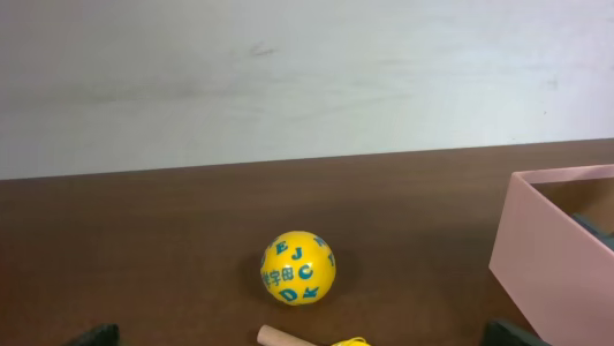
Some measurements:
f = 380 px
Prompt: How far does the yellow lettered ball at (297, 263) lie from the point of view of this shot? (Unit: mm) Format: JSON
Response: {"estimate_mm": 302}

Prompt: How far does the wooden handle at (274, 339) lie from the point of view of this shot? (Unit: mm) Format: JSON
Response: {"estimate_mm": 287}

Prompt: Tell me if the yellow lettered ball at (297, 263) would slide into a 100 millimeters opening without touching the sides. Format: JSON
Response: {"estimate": true}

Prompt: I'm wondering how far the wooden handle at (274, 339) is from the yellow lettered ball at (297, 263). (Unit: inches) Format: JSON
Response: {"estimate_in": 2.4}

